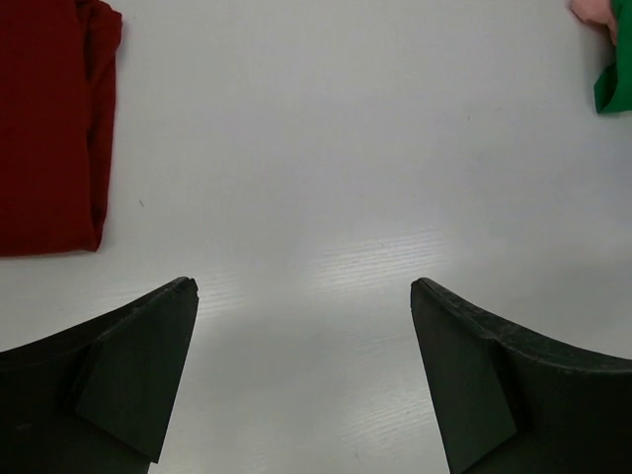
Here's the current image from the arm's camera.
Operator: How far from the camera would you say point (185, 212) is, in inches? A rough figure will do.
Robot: Depth: 14 in.
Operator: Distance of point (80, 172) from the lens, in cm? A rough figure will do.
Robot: Roughly 31 cm.
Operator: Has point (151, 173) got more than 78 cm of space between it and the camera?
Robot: No
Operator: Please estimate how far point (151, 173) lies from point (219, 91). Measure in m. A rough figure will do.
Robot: The distance is about 0.11 m.
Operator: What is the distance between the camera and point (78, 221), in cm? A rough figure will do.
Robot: That's 31 cm.
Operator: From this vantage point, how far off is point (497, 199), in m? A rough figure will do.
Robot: Estimated at 0.43 m.
